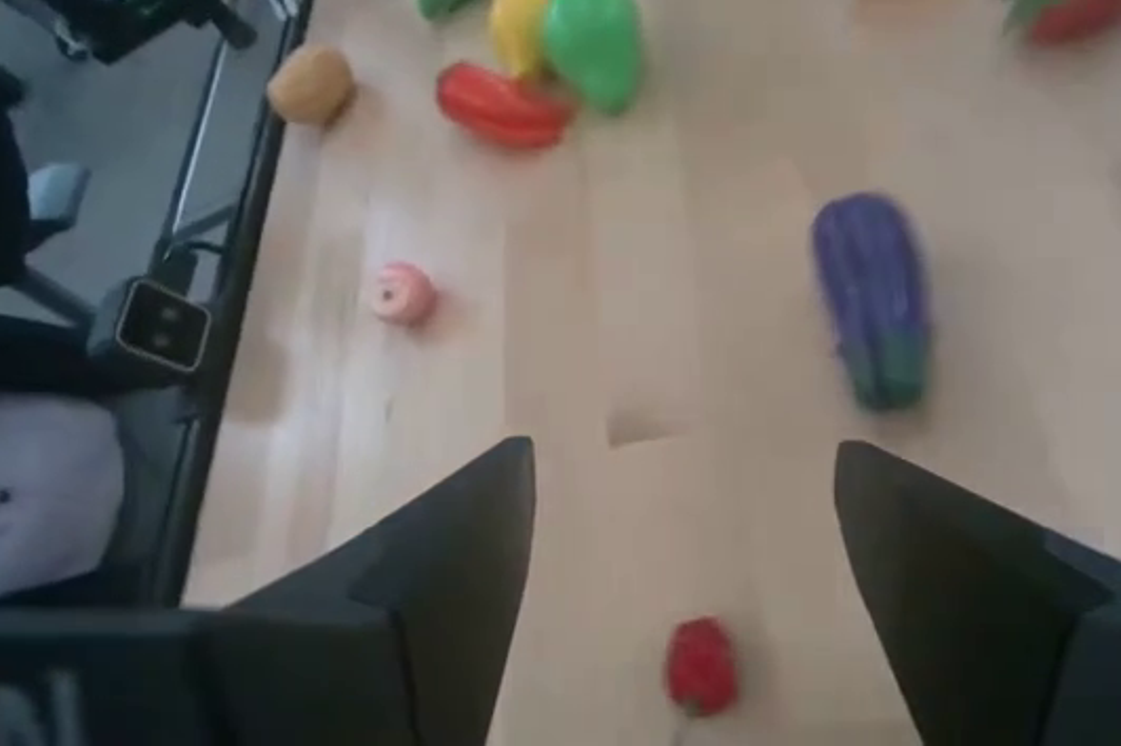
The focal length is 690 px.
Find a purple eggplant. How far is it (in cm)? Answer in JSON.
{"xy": [869, 260], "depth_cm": 21.3}
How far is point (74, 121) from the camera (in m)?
3.16
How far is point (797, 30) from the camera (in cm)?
31.1
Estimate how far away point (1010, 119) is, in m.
0.25
